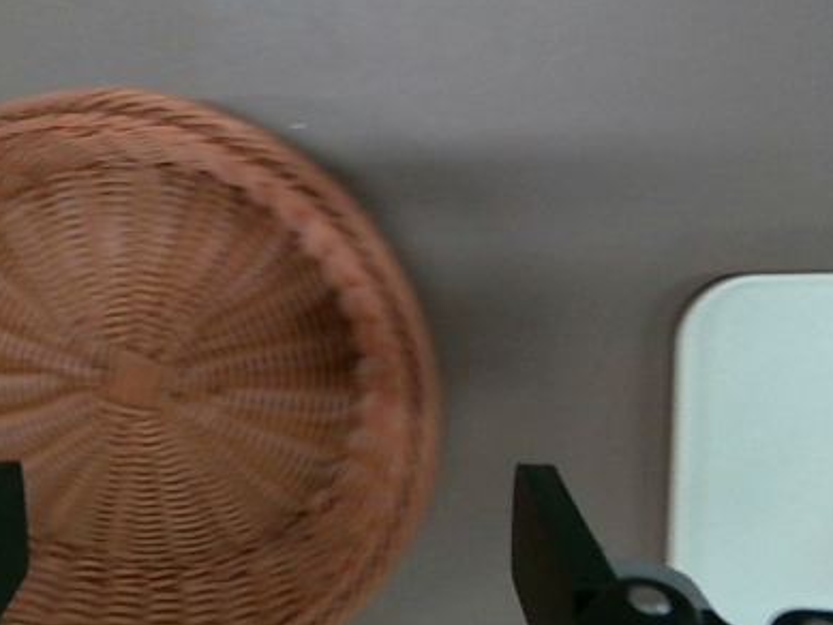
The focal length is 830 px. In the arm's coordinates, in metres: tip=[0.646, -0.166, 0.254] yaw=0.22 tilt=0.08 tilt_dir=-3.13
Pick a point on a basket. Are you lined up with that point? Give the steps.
Basket: at (120, 369)
Spot straight below the gripper: (344, 262)
Error right in the picture ≈ -0.117 m
Error up in the picture ≈ -0.065 m
Picture right, in the arm's axes = (cos(yaw), sin(yaw)) = (cos(0.22), sin(0.22)) = (0.976, 0.218)
Picture up, in the arm's axes = (-sin(yaw), cos(yaw)) = (-0.218, 0.976)
Move = error right × picture right + error up × picture up = -0.117 × (0.976, 0.218) + (-0.065) × (-0.218, 0.976) = (-0.100, -0.089) m
Target = tip + move = (0.646, -0.166) + (-0.100, -0.089) = (0.546, -0.255) m
Length of the move = √((-0.100)² + (-0.089)²) = 0.134 m
Lined up (within 0.02 m)? 0.134 ≥ 0.02, so no
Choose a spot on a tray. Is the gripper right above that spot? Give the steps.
Tray: at (825, 454)
Spot straight below the gripper: (344, 262)
Error right in the picture ≈ 0.236 m
Error up in the picture ≈ -0.111 m
Picture right, in the arm's axes = (cos(yaw), sin(yaw)) = (cos(0.22), sin(0.22)) = (0.976, 0.218)
Picture up, in the arm's axes = (-sin(yaw), cos(yaw)) = (-0.218, 0.976)
Move = error right × picture right + error up × picture up = 0.236 × (0.976, 0.218) + (-0.111) × (-0.218, 0.976) = (0.255, -0.057) m
Target = tip + move = (0.646, -0.166) + (0.255, -0.057) = (0.901, -0.223) m
Length of the move = √(0.255² + (-0.057)²) = 0.261 m
Lined up (within 0.02 m)? 0.261 ≥ 0.02, so no
